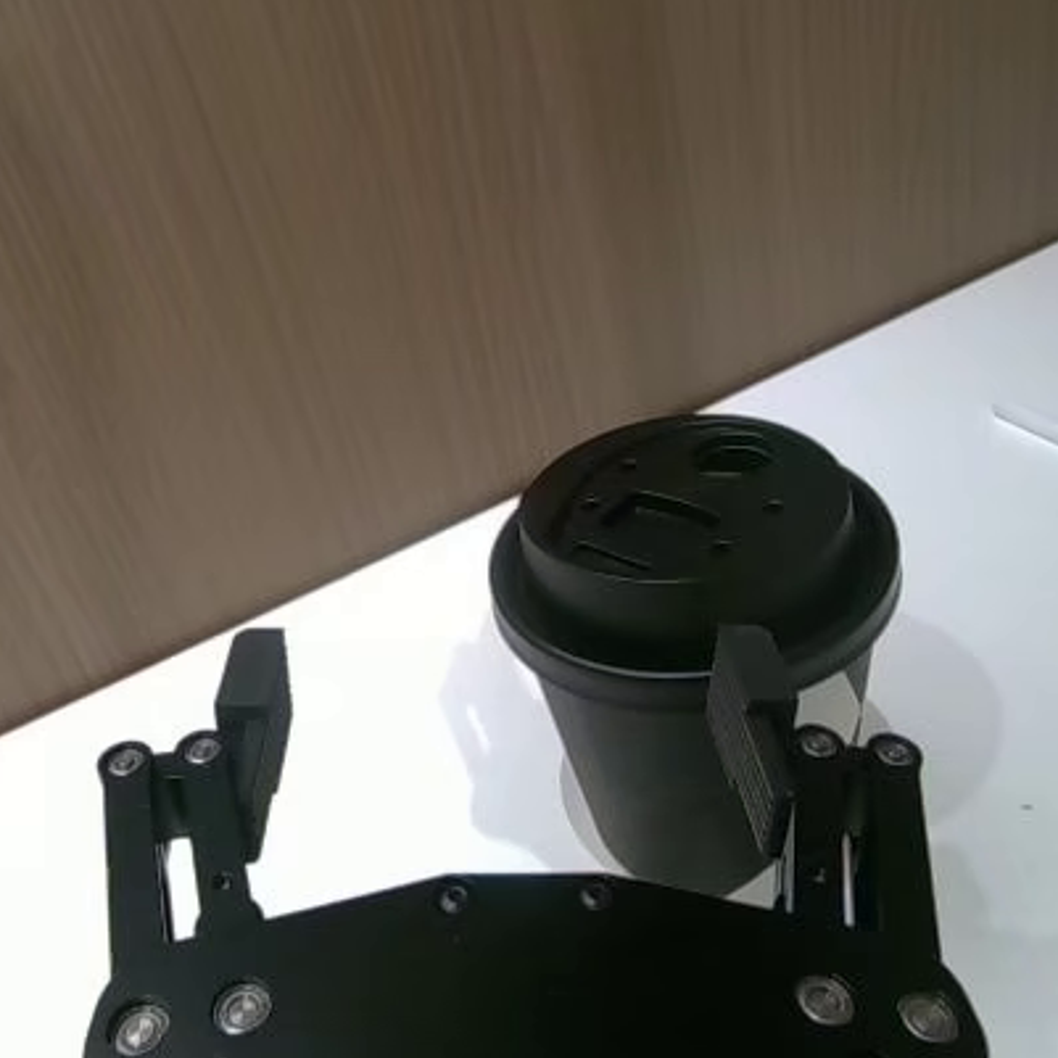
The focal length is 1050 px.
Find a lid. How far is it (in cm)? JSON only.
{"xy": [674, 526], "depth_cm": 22.6}
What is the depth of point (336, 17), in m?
0.335
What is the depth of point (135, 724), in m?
0.393
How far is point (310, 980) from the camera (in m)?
0.101
